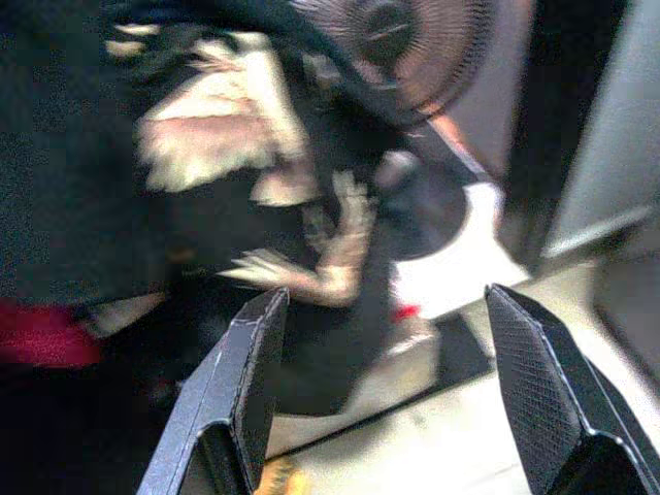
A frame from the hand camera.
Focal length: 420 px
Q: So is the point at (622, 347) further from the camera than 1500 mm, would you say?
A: No.
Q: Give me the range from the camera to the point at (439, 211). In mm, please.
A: Estimated at 916 mm.
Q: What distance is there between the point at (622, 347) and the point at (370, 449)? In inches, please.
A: Approximately 18.9 in.
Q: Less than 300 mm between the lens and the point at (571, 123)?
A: No.
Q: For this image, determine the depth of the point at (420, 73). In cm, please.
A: The camera is 68.1 cm from the point at (420, 73).
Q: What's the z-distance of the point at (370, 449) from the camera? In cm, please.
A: 68.7 cm.
